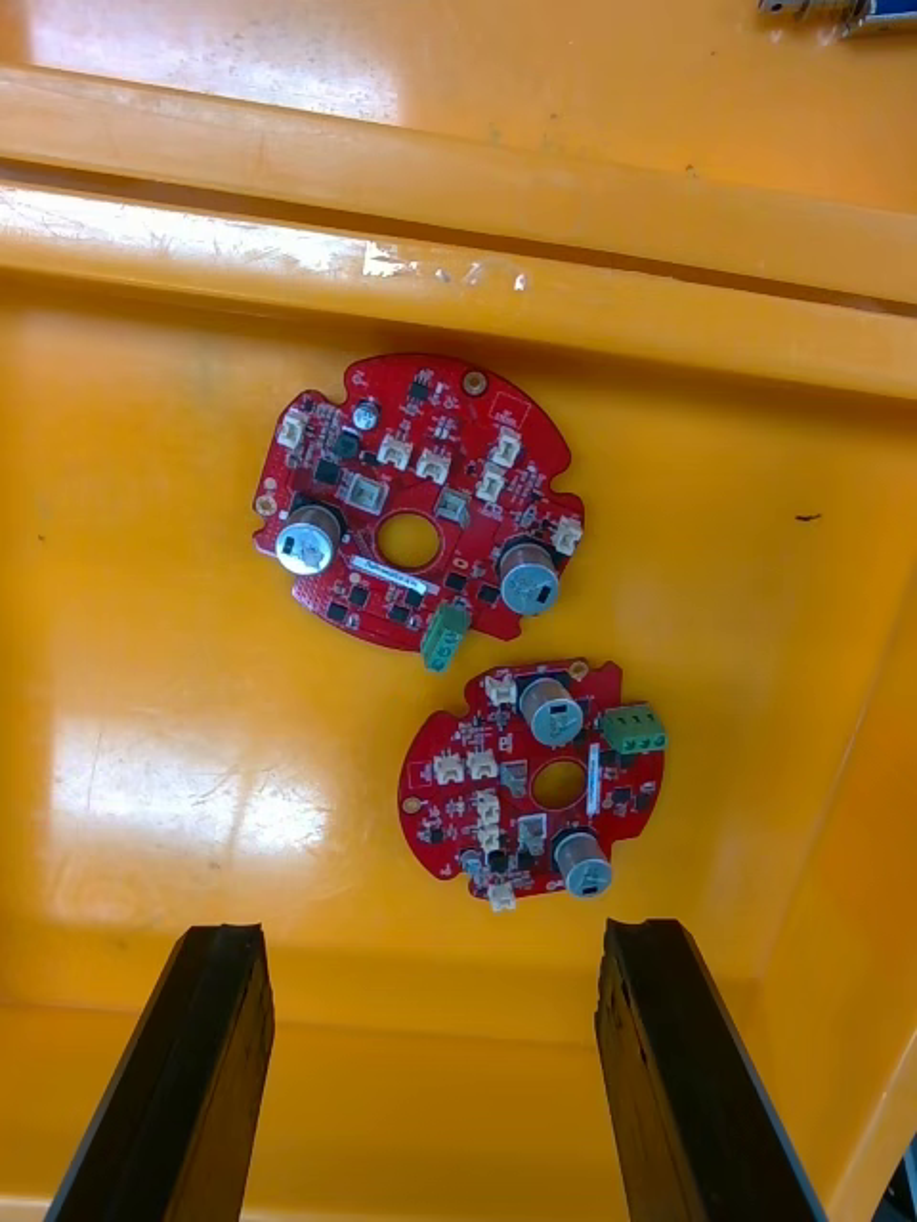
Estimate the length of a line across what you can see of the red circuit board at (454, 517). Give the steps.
True span ≈ 9.1 cm
Edge pixels: (273, 437), (563, 566)
Apparent span = √((563 − 273)² + (566 − 437)²) = 317 px
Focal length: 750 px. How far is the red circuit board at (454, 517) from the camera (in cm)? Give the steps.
Distance = focal length × true span ÷ apparent span = 750 × 9.1 ÷ 317 = 21.5 cm
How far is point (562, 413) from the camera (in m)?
0.215
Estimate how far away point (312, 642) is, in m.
0.238
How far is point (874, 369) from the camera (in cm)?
16.7
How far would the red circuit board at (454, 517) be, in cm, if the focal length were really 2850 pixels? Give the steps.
Distance = focal length × true span ÷ apparent span = 2850 × 9.1 ÷ 317 = 81.8 cm
